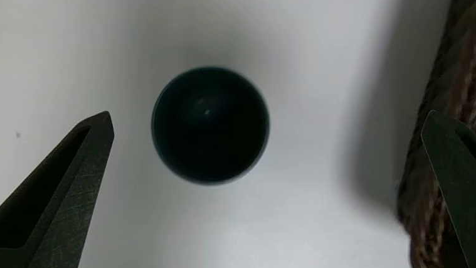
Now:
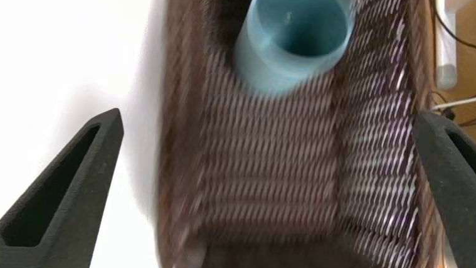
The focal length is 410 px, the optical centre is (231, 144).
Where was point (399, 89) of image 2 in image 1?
out of view
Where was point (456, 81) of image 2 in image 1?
out of view
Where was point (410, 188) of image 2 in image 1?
out of view
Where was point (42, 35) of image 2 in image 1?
out of view
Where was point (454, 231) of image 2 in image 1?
on the gripper
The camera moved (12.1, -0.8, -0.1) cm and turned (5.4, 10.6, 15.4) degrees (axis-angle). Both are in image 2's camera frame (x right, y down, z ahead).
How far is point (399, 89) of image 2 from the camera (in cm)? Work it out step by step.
In image 1: out of view, so can't triangulate
Estimated depth ≈ 32.9 cm
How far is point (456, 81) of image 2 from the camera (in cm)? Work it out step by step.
In image 1: out of view, so can't triangulate
Estimated depth ≈ 117.4 cm
